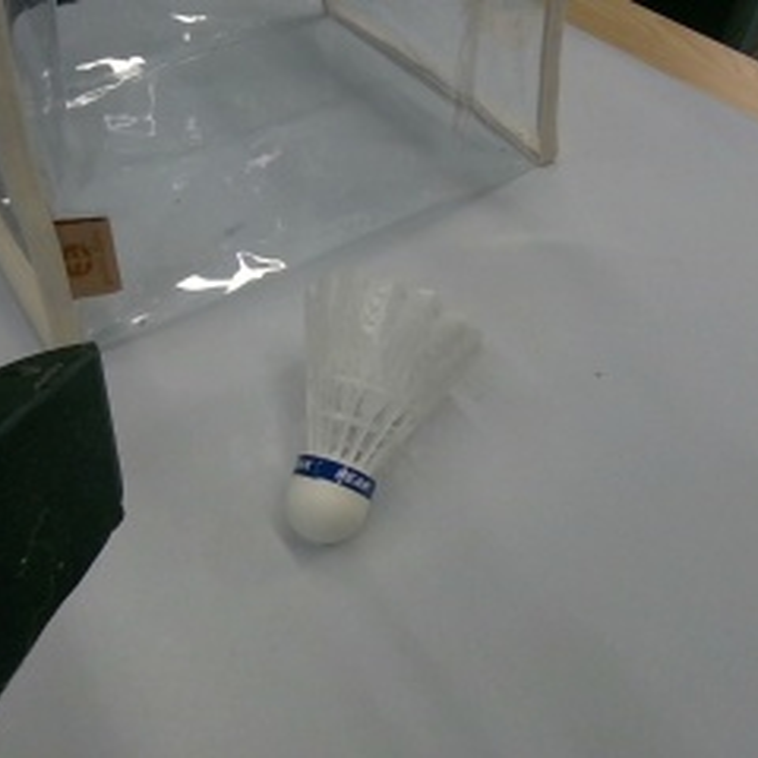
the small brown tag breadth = 1.7 cm
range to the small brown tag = 22.9 cm
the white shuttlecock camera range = 21.7 cm
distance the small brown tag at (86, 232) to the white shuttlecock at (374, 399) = 11.3 cm
